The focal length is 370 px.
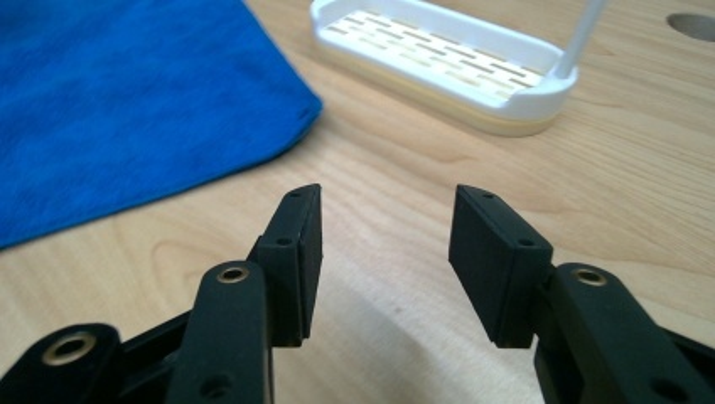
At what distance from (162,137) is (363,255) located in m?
0.125

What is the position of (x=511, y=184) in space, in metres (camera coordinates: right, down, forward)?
(0.073, -0.008, 0.173)

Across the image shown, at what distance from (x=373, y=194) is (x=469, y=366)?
8.0 centimetres

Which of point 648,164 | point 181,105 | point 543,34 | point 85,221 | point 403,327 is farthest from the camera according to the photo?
point 543,34

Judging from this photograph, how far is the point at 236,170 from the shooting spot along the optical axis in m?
0.174

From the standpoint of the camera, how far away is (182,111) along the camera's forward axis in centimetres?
20.4

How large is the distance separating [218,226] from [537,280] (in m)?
0.125

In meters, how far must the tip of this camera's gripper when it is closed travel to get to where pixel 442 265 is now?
0.045

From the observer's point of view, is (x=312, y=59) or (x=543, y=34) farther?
(x=543, y=34)

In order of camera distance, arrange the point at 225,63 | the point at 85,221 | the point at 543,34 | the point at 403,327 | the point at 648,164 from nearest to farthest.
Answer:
the point at 403,327
the point at 85,221
the point at 648,164
the point at 225,63
the point at 543,34

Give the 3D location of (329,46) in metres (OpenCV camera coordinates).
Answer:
(-0.017, -0.097, 0.227)

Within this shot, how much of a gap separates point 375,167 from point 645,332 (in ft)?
0.436

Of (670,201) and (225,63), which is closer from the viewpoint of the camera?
(670,201)

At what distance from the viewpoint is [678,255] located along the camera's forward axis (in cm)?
15.0

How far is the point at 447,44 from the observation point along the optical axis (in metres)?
0.232

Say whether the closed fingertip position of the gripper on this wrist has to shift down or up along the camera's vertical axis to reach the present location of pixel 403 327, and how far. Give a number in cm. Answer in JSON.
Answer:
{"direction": "down", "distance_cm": 3.8}

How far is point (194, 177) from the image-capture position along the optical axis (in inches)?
6.77

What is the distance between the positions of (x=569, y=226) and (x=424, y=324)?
0.081 meters

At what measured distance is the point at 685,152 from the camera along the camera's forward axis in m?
0.189

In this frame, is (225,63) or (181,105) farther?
(225,63)

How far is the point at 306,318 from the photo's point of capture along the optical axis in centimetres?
7.9

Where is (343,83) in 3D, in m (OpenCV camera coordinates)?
(-0.008, -0.072, 0.223)

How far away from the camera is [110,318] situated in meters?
0.129

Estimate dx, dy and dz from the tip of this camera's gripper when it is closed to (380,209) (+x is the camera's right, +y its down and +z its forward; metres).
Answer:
(0.001, -0.003, 0.050)

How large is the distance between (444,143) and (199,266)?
0.424 ft

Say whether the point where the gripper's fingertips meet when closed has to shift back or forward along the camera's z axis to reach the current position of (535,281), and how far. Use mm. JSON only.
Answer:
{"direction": "back", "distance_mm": 38}

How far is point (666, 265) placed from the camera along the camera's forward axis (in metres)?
0.147
